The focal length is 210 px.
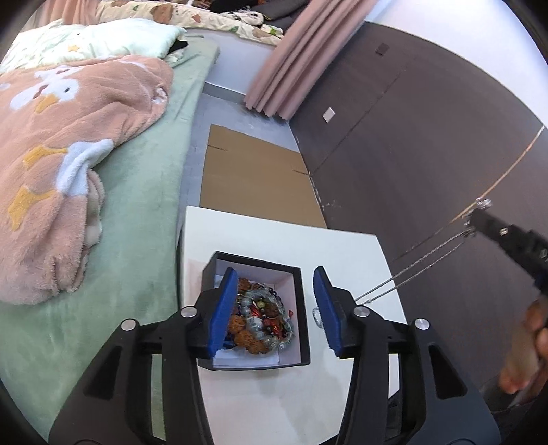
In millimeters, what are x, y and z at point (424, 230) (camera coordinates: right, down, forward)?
(588, 43, 674)

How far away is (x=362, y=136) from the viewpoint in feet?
3.33

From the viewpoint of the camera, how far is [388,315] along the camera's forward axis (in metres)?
0.36

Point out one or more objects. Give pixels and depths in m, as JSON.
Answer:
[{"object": "black jewelry box", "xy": [297, 307], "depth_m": 0.223}, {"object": "white table", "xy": [274, 243], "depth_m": 0.328}, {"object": "dark wall panel", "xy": [427, 137], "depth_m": 0.679}]

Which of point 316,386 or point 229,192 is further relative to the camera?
point 229,192

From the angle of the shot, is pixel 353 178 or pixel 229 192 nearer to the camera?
pixel 229 192

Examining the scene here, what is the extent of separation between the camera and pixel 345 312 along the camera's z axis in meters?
0.08

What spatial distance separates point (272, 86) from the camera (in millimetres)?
1326

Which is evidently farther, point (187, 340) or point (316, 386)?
point (316, 386)

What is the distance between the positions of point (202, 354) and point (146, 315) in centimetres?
17.4

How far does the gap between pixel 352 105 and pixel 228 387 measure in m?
1.39

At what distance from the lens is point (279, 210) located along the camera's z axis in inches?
41.78

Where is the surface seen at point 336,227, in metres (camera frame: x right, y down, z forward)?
(0.338, 0.045, 1.110)

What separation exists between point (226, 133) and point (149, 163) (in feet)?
3.42

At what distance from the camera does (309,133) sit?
1.47 meters

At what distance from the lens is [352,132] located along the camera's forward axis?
1.09 metres

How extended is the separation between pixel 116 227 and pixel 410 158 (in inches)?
39.68

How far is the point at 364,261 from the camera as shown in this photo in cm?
41.7
